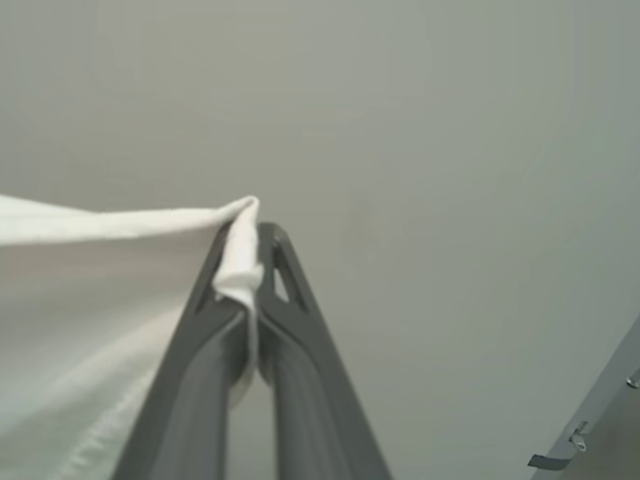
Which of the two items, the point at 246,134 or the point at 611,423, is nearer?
the point at 246,134

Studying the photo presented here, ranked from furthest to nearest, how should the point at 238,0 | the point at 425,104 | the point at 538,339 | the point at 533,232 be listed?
the point at 538,339
the point at 533,232
the point at 425,104
the point at 238,0

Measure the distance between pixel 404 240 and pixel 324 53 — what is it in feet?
0.64

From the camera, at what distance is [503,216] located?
48.7 centimetres

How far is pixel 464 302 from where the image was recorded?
535 millimetres

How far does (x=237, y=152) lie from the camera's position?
17.67 inches

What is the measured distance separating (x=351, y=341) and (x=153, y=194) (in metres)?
0.26

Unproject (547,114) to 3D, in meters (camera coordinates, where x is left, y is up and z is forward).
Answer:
(-0.187, 0.105, 0.440)

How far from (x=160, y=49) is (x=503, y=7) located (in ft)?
0.91

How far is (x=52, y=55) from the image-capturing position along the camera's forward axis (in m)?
0.40

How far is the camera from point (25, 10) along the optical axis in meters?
0.38

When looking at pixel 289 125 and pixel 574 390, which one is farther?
pixel 574 390

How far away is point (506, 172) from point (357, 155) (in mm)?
129

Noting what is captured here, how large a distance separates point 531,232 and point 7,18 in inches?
20.04

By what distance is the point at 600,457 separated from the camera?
1.36 m

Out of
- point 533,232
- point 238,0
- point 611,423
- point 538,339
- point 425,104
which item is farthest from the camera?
point 611,423

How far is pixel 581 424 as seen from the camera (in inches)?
24.44

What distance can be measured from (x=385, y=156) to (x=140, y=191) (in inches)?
9.15

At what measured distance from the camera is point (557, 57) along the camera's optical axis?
416mm

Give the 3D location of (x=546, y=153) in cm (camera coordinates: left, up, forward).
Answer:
(-19.2, 7.6, 45.7)

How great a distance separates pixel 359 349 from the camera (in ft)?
1.85

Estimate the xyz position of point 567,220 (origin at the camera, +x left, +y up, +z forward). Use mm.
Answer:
(-220, 20, 490)
